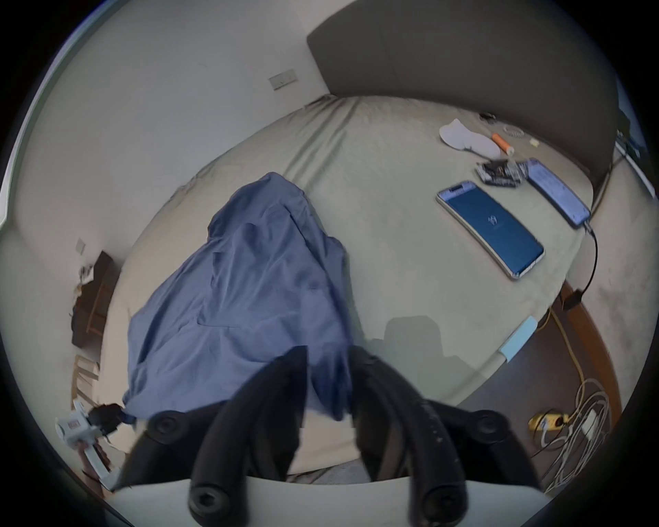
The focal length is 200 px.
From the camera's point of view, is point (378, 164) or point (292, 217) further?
point (378, 164)

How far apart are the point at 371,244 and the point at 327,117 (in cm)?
68.2

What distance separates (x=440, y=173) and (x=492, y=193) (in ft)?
0.30

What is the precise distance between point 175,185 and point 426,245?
1558mm

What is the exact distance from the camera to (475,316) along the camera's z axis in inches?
5.81

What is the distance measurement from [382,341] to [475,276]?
0.389 feet

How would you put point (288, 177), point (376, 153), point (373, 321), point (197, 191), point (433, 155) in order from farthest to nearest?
1. point (197, 191)
2. point (288, 177)
3. point (376, 153)
4. point (433, 155)
5. point (373, 321)

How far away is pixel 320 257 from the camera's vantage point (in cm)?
23.3

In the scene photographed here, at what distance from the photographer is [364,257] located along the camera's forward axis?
0.23 m

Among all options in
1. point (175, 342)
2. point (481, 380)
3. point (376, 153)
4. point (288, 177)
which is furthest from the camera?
point (288, 177)

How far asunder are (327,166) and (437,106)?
1.516 ft

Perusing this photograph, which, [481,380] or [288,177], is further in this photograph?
[288,177]

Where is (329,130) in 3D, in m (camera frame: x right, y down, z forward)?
(0.000, -0.418, 0.521)

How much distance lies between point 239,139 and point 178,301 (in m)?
1.20

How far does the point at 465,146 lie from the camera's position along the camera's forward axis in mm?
268

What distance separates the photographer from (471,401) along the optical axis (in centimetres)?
10.6

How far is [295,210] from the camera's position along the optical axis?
309 millimetres

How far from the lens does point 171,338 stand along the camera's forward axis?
263 mm

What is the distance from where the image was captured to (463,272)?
0.17 metres

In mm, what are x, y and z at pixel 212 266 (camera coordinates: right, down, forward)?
(-213, 4, 316)

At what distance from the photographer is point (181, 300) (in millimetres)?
318

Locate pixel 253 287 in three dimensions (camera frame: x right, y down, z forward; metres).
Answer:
(-0.105, 0.033, 0.254)
